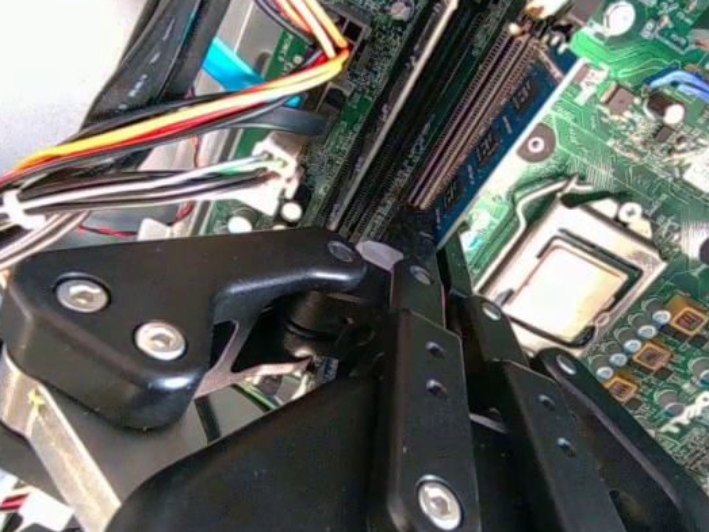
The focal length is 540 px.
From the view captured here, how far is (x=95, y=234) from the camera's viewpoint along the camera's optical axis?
0.673 feet

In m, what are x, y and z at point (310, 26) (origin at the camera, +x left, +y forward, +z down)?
(0.009, 0.116, -0.051)

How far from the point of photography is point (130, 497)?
0.061m

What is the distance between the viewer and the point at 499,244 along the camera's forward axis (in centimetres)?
17.8

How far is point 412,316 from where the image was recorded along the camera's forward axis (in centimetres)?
10.3

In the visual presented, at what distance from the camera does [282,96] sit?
0.401 ft

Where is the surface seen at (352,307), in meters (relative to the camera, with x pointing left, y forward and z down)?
(0.000, 0.114, 0.009)

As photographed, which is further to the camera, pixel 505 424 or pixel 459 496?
pixel 505 424

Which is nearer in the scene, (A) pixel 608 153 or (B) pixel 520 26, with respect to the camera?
(B) pixel 520 26

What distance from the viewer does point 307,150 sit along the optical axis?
0.167 metres

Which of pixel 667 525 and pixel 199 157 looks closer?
pixel 667 525

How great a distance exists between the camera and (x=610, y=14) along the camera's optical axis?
0.464 ft

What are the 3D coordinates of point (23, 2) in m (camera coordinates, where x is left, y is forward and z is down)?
(0.102, 0.171, -0.081)

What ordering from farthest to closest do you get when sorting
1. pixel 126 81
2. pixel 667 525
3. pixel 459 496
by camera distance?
pixel 126 81 > pixel 667 525 > pixel 459 496

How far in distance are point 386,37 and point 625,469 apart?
121 mm

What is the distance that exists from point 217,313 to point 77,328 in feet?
0.076

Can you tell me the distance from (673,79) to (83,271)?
0.143 meters

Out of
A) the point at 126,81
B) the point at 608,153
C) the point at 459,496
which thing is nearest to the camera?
the point at 459,496

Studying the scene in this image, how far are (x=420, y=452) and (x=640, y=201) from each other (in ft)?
0.443

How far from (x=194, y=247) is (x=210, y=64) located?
4.7 centimetres

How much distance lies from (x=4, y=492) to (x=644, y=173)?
0.200 metres

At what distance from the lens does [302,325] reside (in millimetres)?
114

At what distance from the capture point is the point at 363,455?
76 millimetres
